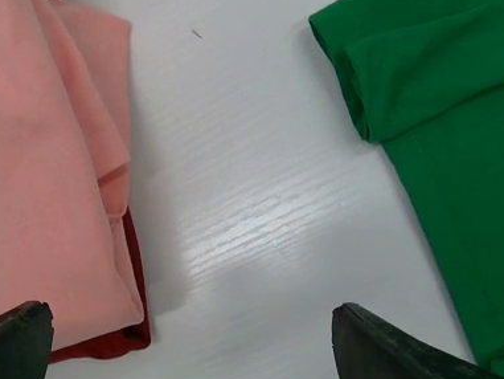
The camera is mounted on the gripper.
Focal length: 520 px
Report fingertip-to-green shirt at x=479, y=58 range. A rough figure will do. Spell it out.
Seven inches
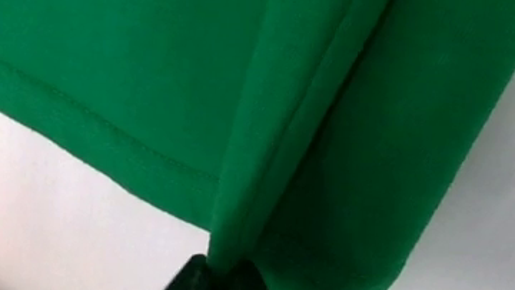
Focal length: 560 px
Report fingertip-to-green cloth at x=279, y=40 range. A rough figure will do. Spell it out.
Two inches
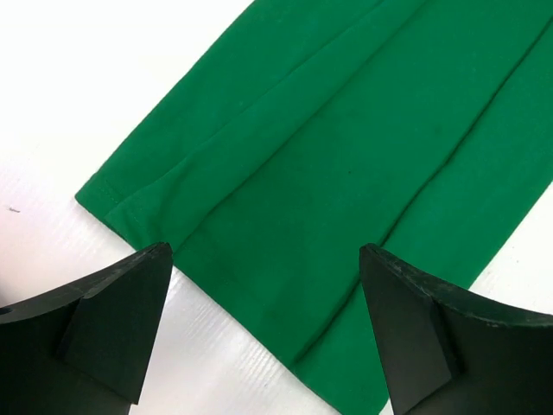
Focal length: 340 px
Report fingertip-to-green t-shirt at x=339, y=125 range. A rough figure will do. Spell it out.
Five inches
